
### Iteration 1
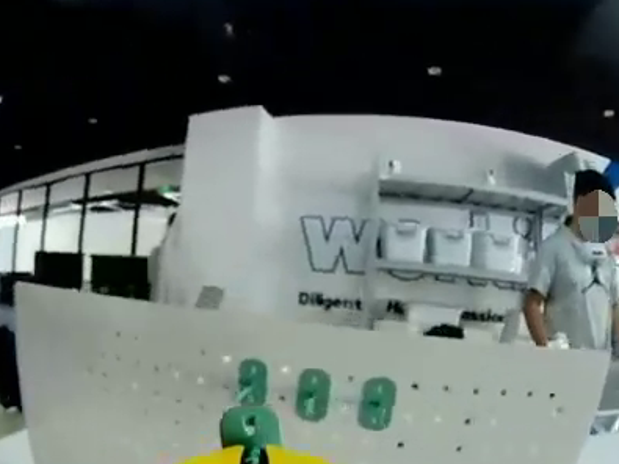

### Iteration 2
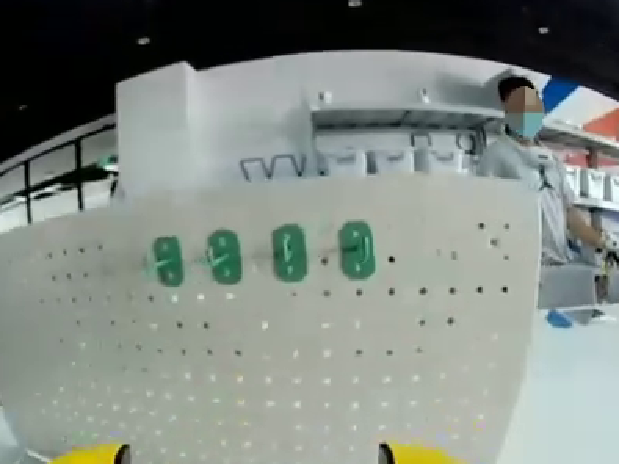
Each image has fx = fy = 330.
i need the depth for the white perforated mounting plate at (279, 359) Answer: 26 centimetres
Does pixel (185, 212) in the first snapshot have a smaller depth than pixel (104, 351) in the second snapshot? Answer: no
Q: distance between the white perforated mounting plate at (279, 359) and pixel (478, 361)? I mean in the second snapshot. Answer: 18 centimetres
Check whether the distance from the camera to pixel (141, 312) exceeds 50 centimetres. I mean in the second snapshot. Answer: no
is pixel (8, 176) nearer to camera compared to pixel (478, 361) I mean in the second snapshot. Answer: no
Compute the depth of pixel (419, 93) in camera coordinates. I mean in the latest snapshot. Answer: 262 centimetres
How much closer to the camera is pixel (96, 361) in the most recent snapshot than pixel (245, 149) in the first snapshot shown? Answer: 249 centimetres
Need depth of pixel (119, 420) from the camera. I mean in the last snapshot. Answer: 28 centimetres
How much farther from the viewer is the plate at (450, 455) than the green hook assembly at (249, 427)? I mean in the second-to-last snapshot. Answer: 10 centimetres
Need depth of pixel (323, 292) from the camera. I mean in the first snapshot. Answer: 274 centimetres
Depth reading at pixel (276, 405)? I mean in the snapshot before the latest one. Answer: 24 centimetres
